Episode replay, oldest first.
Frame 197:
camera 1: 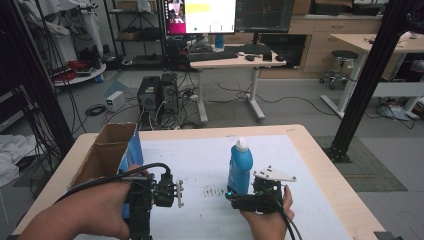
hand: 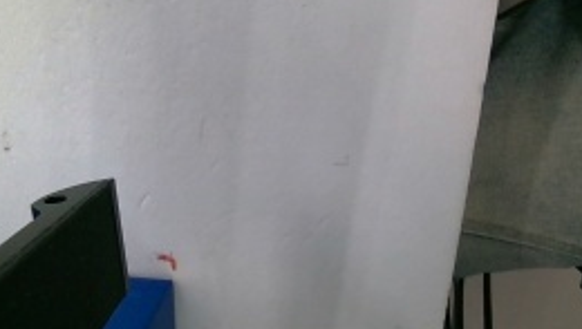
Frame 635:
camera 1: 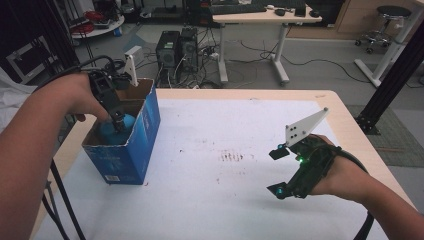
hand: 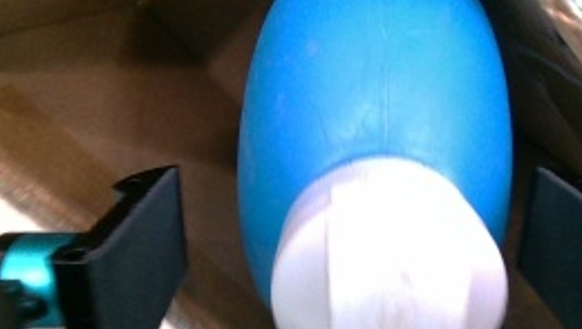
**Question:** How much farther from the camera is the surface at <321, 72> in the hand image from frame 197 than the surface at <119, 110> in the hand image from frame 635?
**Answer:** 7.1 cm.

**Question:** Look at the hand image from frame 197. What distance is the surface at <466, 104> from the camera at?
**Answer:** Approx. 21.9 cm.

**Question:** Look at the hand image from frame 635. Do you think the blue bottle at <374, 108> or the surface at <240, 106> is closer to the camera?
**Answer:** The blue bottle at <374, 108>.

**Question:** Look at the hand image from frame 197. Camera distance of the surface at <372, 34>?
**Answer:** Approx. 21.3 cm.

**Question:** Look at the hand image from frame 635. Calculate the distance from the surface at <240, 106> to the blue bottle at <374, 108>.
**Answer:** Approx. 17.4 cm.

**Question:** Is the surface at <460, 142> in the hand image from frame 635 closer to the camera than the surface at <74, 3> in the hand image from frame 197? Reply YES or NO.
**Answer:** YES.

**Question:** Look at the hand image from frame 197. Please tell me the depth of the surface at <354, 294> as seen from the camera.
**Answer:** Approx. 24.8 cm.

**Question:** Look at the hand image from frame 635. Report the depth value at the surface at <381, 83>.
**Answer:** Approx. 8.4 cm.

